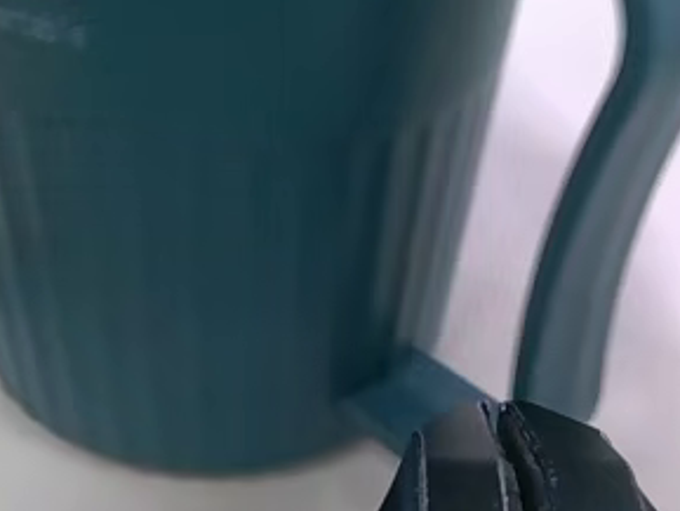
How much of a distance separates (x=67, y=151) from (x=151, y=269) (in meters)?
0.02

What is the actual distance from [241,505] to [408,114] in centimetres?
6.1

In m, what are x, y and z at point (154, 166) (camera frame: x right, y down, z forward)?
(-0.019, -0.009, 0.100)

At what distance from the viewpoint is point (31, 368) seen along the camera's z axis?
0.420 feet

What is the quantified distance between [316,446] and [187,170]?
0.165ft

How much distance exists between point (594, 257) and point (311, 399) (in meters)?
0.05

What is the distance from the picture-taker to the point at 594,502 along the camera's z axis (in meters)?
0.07

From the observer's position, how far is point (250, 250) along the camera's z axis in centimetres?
10.8

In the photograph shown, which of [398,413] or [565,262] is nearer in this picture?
[565,262]

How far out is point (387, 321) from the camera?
12.5 centimetres

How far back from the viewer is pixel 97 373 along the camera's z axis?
121 mm

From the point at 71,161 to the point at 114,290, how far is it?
0.02 m

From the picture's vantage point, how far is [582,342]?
0.314ft

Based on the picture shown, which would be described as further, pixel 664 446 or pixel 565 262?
pixel 664 446

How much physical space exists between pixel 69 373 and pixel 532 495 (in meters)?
0.07

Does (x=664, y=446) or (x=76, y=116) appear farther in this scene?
(x=664, y=446)

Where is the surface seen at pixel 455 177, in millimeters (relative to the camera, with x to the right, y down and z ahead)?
(15, -10, 121)

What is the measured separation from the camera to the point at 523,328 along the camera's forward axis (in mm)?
97

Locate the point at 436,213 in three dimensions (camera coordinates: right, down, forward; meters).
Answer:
(0.012, -0.005, 0.121)

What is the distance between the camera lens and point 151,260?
4.24 inches

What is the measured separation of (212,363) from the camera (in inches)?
4.62
